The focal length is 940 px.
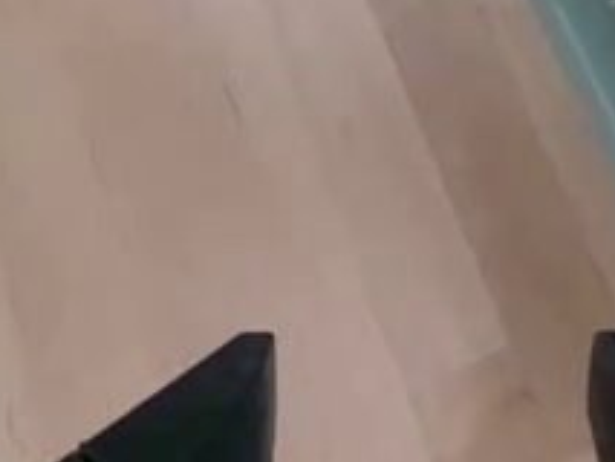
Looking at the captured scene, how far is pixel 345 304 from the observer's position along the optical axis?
38.6 cm

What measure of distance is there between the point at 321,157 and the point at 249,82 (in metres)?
0.048

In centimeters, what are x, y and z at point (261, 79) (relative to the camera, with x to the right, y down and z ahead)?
(-2.0, -6.7, 41.8)

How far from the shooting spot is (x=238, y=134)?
41.0 centimetres

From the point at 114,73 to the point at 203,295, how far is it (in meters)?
0.110

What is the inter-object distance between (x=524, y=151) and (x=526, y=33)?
59 mm

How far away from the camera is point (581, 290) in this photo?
38.6 centimetres

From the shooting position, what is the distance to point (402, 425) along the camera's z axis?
0.370m

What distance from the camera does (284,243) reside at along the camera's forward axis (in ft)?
1.293

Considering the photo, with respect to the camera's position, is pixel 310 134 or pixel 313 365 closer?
pixel 313 365

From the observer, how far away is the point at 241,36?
0.425 metres

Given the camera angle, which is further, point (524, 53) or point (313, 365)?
point (524, 53)

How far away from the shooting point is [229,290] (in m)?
0.389

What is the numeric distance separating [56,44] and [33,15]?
19 mm

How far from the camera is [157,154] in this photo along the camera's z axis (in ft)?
1.336

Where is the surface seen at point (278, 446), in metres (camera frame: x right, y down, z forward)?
(-0.011, 0.084, 0.369)

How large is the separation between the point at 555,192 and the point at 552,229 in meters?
0.017

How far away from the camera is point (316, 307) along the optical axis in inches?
15.19

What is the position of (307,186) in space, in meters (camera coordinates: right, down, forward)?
(0.001, -0.019, 0.402)
